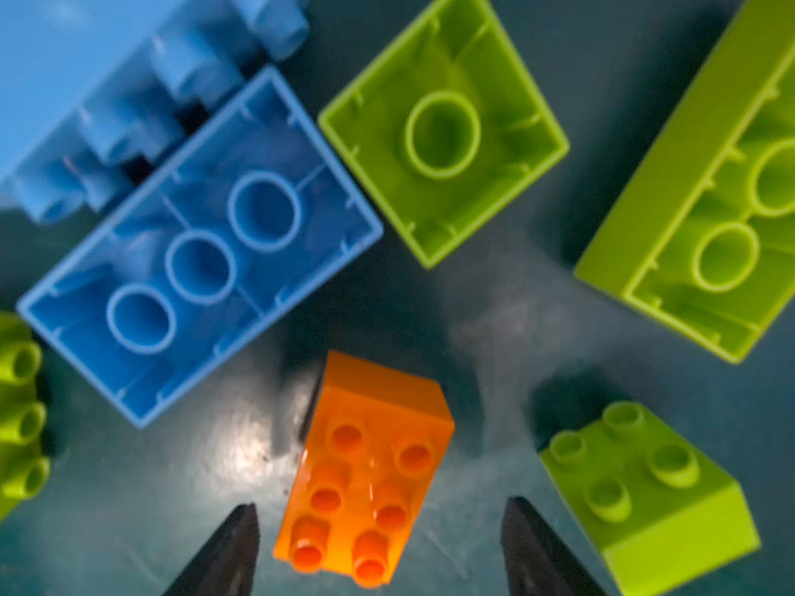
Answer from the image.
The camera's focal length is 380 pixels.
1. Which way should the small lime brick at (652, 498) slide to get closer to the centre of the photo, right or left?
left
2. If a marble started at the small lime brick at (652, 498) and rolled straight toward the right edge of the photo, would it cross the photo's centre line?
no
